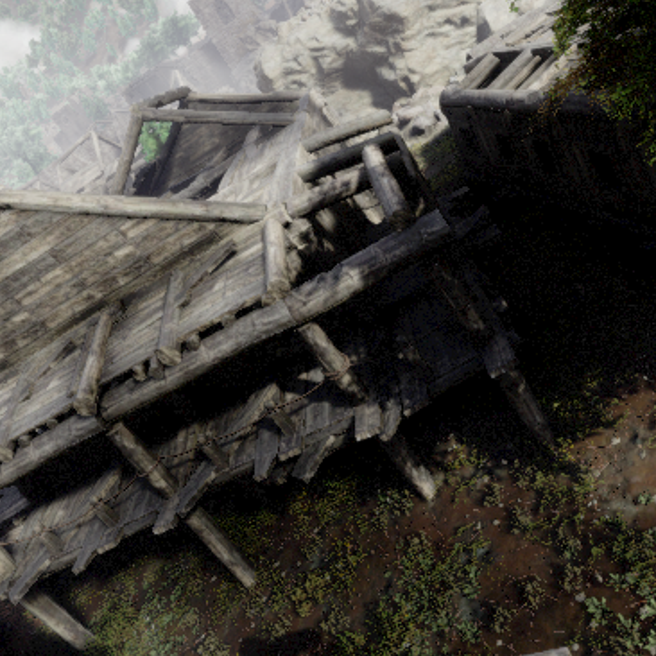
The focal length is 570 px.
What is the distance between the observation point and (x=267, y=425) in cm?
1128

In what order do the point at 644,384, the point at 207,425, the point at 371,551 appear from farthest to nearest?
1. the point at 207,425
2. the point at 371,551
3. the point at 644,384

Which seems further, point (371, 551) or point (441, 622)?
point (371, 551)

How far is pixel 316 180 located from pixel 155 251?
4.44 metres

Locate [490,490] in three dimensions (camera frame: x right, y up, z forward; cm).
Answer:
(294, -292, 1064)

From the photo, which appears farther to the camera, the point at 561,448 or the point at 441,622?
the point at 561,448

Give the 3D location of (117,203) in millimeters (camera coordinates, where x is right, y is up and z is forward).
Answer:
(-4109, 2450, 10993)

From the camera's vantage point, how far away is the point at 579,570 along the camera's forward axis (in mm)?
8670

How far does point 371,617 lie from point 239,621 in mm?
3215

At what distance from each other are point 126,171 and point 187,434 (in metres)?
11.5

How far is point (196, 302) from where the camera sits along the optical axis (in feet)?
35.0

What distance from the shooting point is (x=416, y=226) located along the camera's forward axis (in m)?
8.94

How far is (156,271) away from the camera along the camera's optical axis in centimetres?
1178

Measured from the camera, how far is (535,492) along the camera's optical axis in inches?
397

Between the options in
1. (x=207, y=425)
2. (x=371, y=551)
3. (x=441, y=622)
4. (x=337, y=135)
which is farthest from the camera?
(x=337, y=135)

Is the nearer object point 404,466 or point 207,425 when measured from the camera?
point 404,466

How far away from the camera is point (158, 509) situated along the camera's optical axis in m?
11.2

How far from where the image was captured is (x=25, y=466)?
11.1 m

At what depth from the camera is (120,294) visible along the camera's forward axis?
12087 mm

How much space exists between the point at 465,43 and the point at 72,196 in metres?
23.0

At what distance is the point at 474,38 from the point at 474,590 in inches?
1018

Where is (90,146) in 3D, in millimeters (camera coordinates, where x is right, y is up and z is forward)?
(-29516, 22706, 69690)

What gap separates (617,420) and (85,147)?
73445 mm
